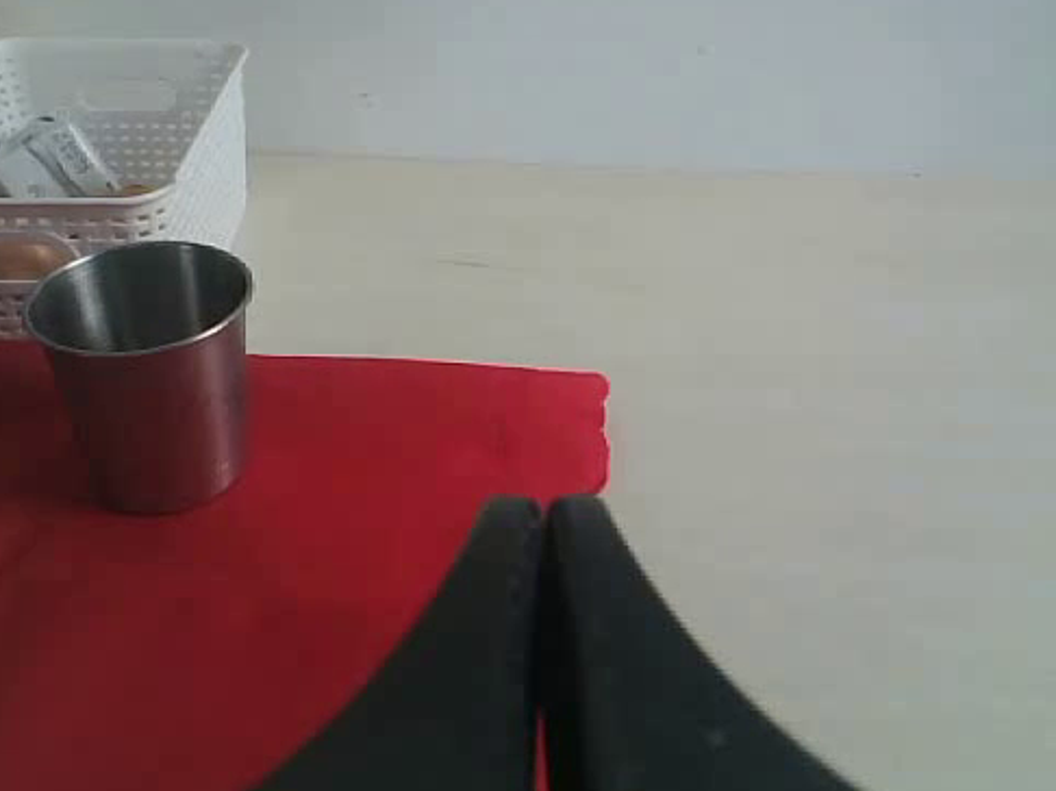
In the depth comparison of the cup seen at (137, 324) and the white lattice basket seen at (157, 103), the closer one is the cup.
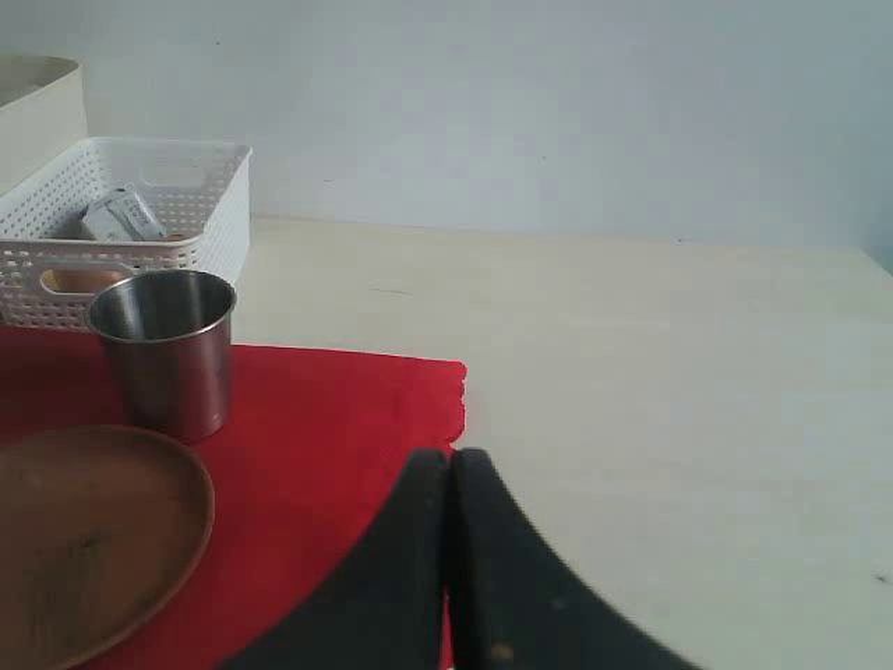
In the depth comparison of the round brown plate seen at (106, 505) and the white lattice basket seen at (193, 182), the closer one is the round brown plate.
